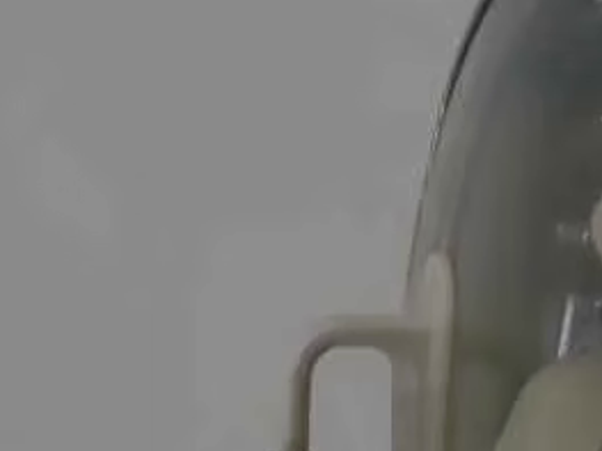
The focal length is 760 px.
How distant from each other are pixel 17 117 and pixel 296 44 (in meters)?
0.207

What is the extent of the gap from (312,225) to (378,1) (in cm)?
17.2

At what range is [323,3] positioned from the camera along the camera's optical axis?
0.567m

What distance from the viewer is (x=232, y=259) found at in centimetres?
54.4

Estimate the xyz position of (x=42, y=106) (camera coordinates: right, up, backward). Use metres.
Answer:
(-0.184, 0.084, -0.531)

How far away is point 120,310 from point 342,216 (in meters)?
0.175

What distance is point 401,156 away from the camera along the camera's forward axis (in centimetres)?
56.8

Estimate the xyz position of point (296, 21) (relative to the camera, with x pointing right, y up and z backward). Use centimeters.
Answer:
(-0.5, 14.6, -56.3)

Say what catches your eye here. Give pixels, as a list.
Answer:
- glass lid (520, 214)

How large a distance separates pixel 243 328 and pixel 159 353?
64 millimetres

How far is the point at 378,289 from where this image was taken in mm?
559

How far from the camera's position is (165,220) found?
1.769ft

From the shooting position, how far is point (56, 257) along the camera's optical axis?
52.6 cm

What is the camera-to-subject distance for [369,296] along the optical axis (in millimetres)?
558

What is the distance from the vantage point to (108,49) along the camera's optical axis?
1.774 feet
